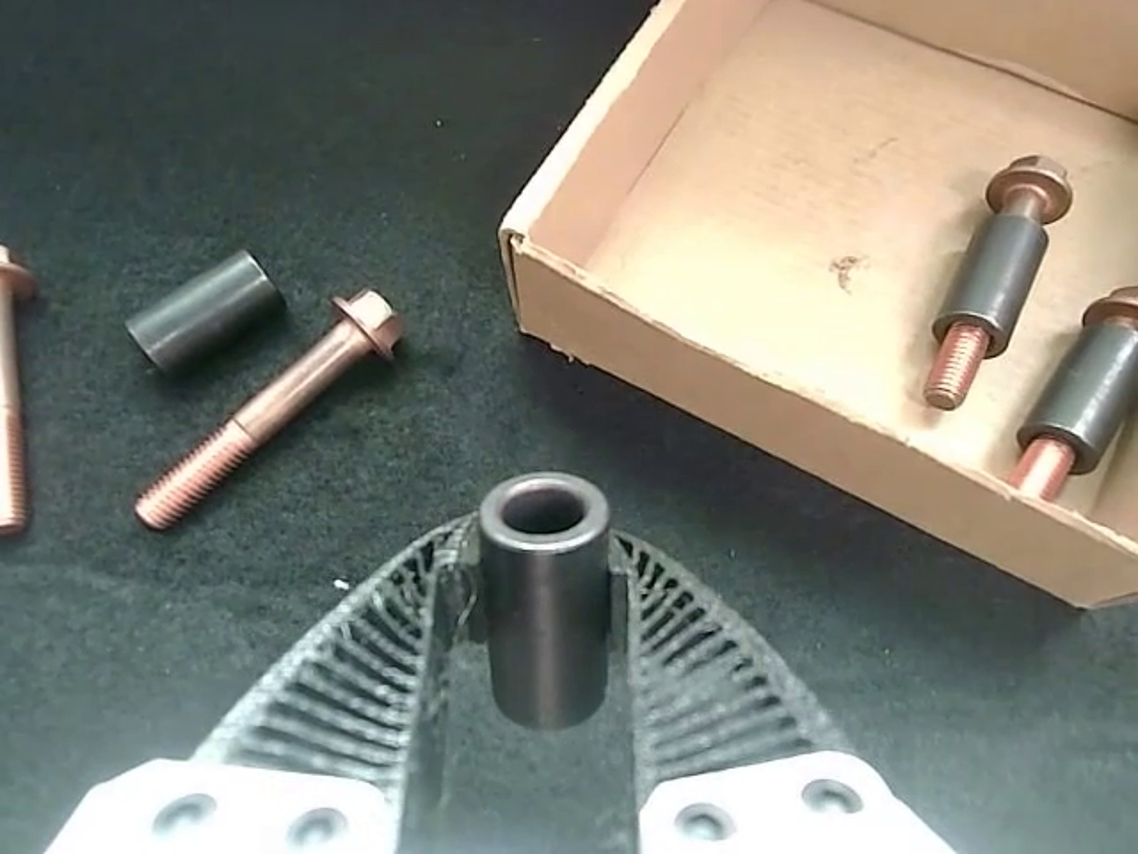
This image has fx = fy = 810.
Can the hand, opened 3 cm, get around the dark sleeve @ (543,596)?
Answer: Yes
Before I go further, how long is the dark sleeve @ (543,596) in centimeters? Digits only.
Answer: 4.0
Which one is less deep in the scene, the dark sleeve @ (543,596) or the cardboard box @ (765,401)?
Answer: dark sleeve
